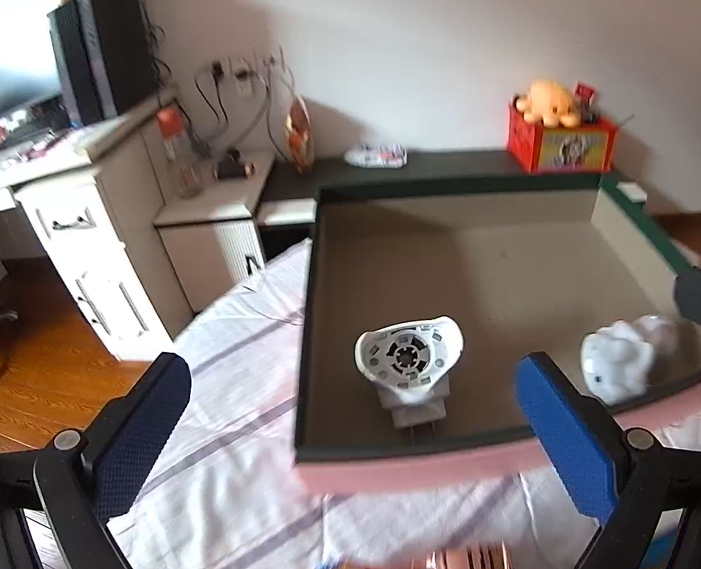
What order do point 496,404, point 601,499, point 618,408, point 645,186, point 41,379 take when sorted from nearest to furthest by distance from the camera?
point 601,499 → point 618,408 → point 496,404 → point 41,379 → point 645,186

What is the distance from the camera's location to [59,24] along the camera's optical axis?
24.40 inches

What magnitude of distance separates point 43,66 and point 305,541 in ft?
4.708

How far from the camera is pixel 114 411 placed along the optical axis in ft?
0.252

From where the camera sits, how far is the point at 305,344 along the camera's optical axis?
20.4 cm

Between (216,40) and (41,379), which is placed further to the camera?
(41,379)

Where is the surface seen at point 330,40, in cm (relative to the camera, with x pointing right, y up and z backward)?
(-5.9, 71.8, -100.5)

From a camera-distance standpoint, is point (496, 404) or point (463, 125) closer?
point (496, 404)

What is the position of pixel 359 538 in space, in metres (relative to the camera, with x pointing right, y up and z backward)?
(0.004, -0.129, -0.169)

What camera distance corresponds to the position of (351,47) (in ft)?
3.350

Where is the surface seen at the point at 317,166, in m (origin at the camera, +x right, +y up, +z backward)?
(-0.105, 0.366, -1.190)

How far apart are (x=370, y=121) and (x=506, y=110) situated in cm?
46.0

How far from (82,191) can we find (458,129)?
111.5 cm

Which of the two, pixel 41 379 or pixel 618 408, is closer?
pixel 618 408

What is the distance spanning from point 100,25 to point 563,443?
3.651 ft

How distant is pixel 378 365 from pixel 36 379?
4.907 feet

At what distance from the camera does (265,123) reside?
1162 millimetres

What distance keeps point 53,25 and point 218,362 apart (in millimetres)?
1020

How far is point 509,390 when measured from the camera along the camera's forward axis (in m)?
0.223

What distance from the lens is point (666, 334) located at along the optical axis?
0.180 meters

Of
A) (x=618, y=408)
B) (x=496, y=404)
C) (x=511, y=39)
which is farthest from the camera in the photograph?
(x=511, y=39)

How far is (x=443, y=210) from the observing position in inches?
13.26

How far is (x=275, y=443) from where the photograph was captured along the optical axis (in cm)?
21.4
